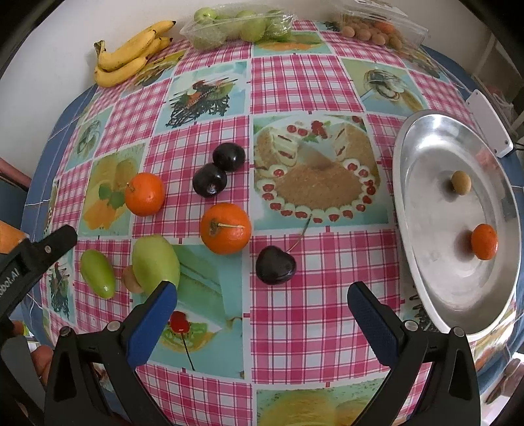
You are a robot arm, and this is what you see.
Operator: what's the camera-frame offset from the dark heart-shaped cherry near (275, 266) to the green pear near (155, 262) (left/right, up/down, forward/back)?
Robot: Left 8.4 cm, then up 0.0 cm, then back 0.1 cm.
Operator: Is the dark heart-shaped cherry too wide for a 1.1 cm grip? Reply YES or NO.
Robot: YES.
